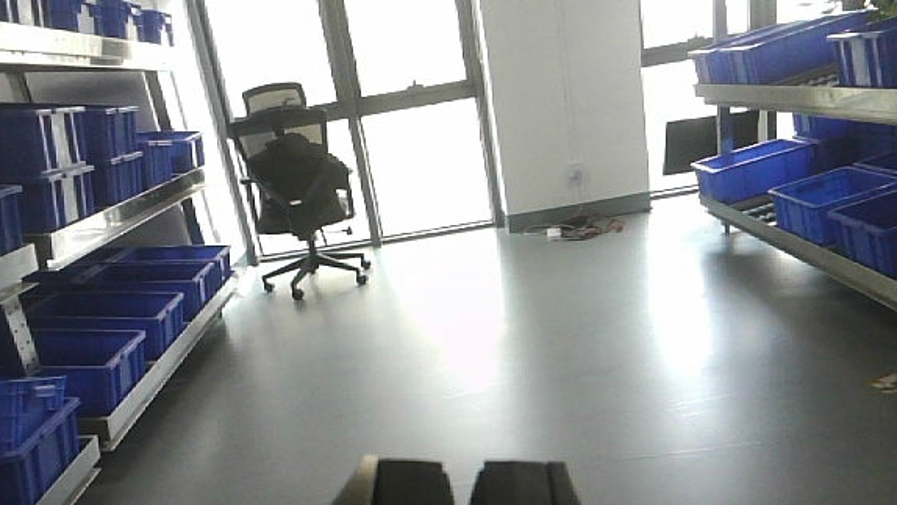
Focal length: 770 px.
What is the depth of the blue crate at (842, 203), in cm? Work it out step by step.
True size ≈ 42.4 cm
Edges: (777, 223), (886, 190)
Size in pixels = √((886 − 777)² + (223 − 190)²) = 114 px
Depth = focal length × true size ÷ size in pixels = 770 × 42.4 ÷ 114 = 286.4 cm
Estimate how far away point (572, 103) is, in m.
4.744
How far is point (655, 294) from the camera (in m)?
3.258
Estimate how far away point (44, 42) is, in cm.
238.0
